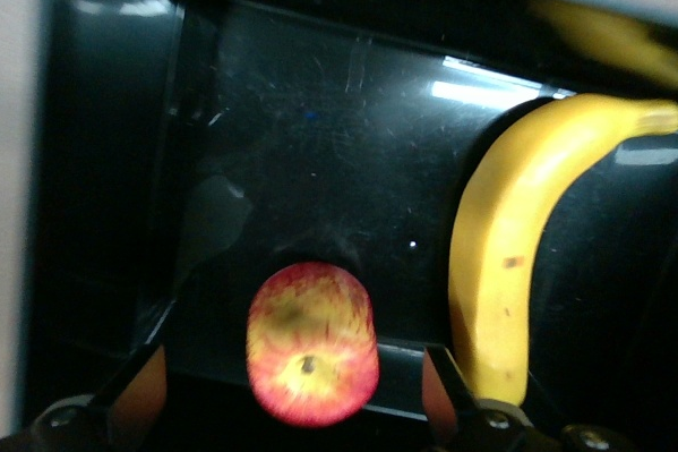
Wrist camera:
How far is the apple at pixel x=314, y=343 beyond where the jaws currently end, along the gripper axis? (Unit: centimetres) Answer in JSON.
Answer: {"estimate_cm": 2.8}
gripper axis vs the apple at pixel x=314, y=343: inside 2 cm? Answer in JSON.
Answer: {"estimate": true}
